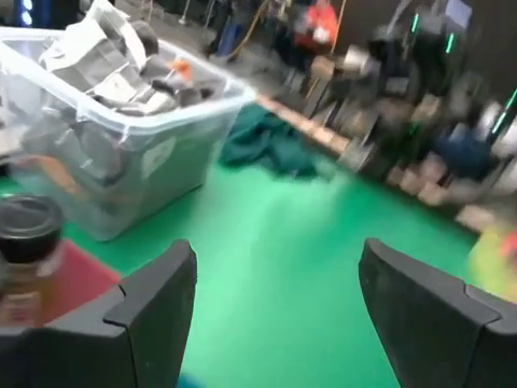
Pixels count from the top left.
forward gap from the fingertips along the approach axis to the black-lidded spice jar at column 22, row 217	98 mm
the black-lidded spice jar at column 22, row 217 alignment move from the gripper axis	left: 147 mm; down: 28 mm
